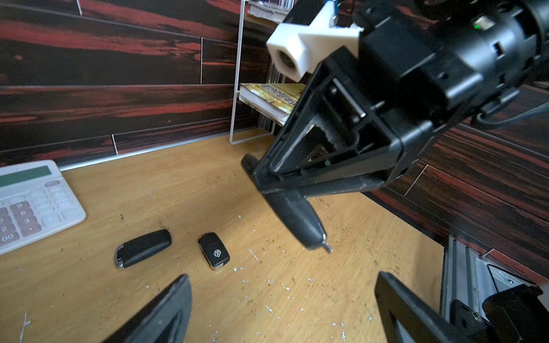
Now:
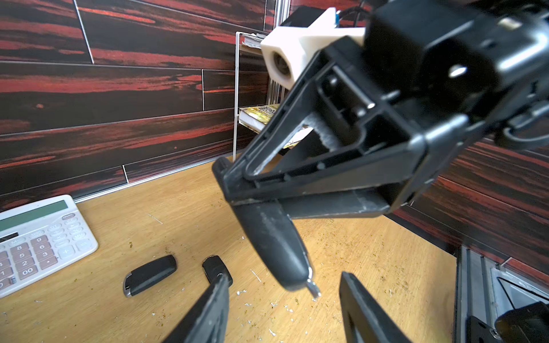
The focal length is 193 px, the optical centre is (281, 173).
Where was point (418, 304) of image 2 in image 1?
hidden
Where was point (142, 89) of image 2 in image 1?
[136, 52]
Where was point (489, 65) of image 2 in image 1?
moved
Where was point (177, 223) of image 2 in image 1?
[172, 198]
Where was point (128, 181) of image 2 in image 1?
[117, 152]
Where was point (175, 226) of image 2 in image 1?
[169, 201]
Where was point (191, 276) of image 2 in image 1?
[187, 252]
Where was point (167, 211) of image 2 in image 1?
[161, 186]
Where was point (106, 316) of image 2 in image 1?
[97, 287]
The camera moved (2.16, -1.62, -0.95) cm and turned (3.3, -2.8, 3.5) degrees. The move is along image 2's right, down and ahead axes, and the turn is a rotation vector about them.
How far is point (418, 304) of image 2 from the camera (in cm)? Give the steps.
In image 1: hidden, so can't triangulate
Depth ~ 36.8 cm
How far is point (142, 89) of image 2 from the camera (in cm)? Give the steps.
In image 1: (136, 52)
Lens distortion: small, but non-square pixels can throw off triangulation
Depth ~ 46.4 cm
